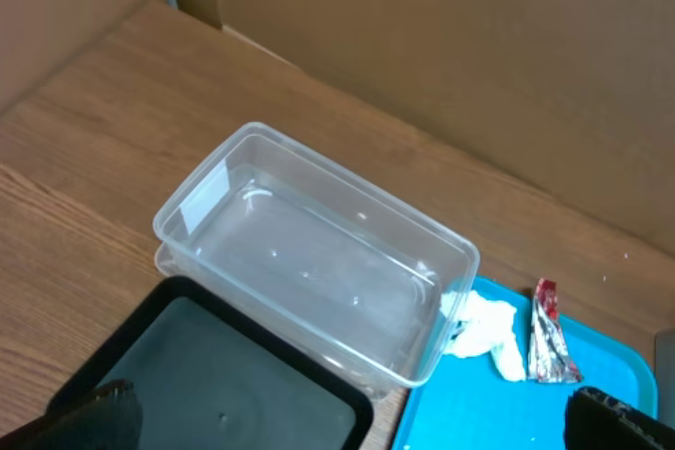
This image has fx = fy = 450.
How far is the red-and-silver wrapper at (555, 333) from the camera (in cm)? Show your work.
Actual size ≈ 12.4 cm
Edges: (555, 283), (555, 382)
Apparent size = 382 - 283 = 99 px
Distance from the camera = focal length × actual size / apparent size = 450 × 12.4 / 99 = 56.4 cm
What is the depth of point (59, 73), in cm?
61.6
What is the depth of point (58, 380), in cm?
44.6
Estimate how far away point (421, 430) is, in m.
0.50
